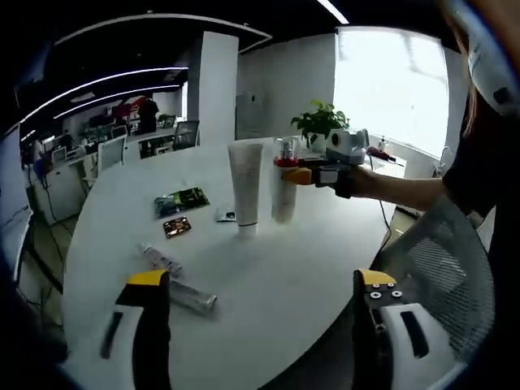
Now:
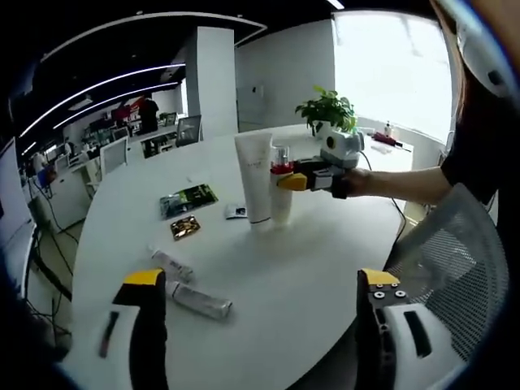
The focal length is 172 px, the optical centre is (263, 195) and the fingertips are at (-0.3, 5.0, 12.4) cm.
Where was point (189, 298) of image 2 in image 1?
[177, 292]
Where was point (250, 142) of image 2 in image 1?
[244, 151]
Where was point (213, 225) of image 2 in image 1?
[203, 226]
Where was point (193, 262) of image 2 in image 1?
[183, 258]
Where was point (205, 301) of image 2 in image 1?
[192, 295]
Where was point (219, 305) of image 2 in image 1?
[205, 299]
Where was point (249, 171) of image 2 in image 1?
[240, 178]
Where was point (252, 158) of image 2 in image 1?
[244, 166]
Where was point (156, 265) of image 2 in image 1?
[148, 260]
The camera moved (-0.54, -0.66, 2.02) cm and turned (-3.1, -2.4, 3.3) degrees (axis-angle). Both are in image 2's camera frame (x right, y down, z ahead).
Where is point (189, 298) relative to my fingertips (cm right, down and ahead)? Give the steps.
Same point in image 1: (177, 292)
Lens distortion: large, but it has little effect on this depth
Corrected for the turn = (177, 292) rotated by (3.1, 2.4, -3.3) degrees = (193, 283)
Parallax in y = 283 - 298 = -15 px
Pixels from centre = 283 - 195 = 88 px
Depth = (focal length × move down - pixels from centre × move ahead) / parallax = (172 × (-0.66) - 88 × 2.02) / (-15) = (-113.52 - 177.76) / (-15) = -291.28 / (-15) = 19.4 cm
Right of the camera ≈ -10.4 cm
Down from the camera ≈ 14.6 cm
From the fingertips = (right, down, depth) - fingertips = (-10.4, 14.6, 19.4) - (-0.3, 5.0, 12.4) = (-10.1, 9.6, 7.0) cm
If I closed now, would that point be between the fingertips? no
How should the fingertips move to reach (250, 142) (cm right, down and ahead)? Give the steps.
Same point in image 1: (244, 151)
Lens distortion: small
Corrected for the turn = (244, 151) rotated by (3.1, 2.4, -3.3) degrees = (248, 142)
Parallax in x = 248 - 250 = -2 px, too small to triangulate
Estimated depth ≈ 24.3 cm
Right of the camera ≈ -1.8 cm
Down from the camera ≈ -7.7 cm
From the fingertips = (right, down, depth) - fingertips = (-1.8, -7.7, 24.3) - (-0.3, 5.0, 12.4) = (-1.5, -12.7, 11.9) cm
If I closed now, would that point be between the fingertips? no
